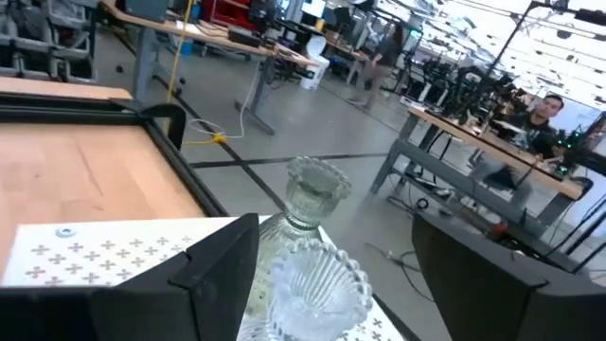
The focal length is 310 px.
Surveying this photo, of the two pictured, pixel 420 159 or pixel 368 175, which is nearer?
pixel 420 159

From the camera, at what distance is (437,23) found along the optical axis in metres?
4.006

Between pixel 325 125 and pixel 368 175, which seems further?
pixel 325 125

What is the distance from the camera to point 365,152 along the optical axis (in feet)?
12.031

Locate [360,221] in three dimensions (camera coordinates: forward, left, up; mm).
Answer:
(2284, -416, -358)

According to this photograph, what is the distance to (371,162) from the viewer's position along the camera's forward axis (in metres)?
3.443

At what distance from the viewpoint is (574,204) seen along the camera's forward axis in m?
1.950

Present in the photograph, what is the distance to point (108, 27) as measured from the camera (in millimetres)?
4208

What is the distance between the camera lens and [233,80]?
4263 mm

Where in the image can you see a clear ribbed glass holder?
(308, 270)

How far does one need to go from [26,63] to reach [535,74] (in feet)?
12.399

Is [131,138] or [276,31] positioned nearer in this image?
[131,138]

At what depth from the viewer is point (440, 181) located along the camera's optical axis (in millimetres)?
2821

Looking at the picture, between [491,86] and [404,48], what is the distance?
2.234 m

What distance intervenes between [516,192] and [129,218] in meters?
3.140

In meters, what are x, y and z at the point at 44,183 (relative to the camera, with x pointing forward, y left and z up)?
(0.404, 0.346, -0.013)

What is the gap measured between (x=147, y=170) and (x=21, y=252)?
1.155 ft

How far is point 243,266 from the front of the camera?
8.8 centimetres
